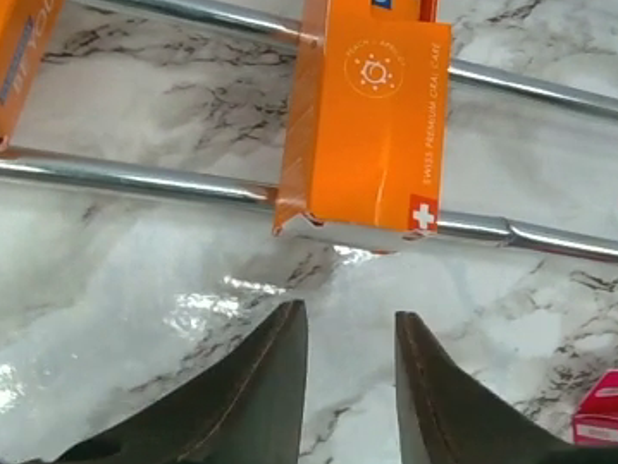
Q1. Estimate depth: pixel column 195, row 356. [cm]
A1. around 21.4 cm

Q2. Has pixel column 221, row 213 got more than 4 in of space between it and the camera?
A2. yes

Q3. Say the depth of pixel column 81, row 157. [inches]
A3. around 8.4 in

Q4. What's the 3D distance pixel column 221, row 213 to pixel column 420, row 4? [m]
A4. around 0.091 m

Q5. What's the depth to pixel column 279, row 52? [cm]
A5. around 24.1 cm

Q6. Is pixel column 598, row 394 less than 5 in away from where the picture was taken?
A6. no

